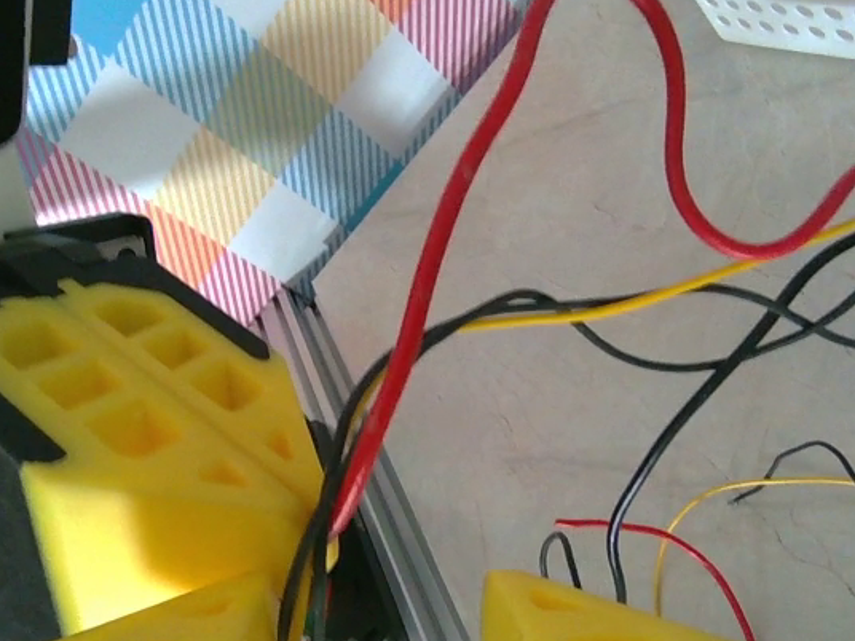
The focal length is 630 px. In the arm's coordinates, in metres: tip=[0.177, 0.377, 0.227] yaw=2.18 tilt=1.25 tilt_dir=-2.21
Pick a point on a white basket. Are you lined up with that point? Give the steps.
White basket: at (799, 18)
Where the gripper would land if lowered straight down: (379, 603)
Offset right in the picture ≈ 0.121 m
Offset up in the picture ≈ 0.283 m
Picture right, in the arm's axes = (cos(yaw), sin(yaw)) = (cos(2.18), sin(2.18)) = (-0.572, 0.820)
Picture up, in the arm's axes = (-sin(yaw), cos(yaw)) = (-0.820, -0.572)
Move = offset right · picture right + offset up · picture up = 0.121 · (-0.572, 0.820) + 0.283 · (-0.820, -0.572) = (-0.301, -0.063) m
Target = tip + move = (0.177, 0.377) + (-0.301, -0.063) = (-0.124, 0.314) m
Distance to move = √((-0.301)² + (-0.063)²) = 0.308 m
Lined up (within 0.02 m)? 0.308 ≥ 0.02, so no
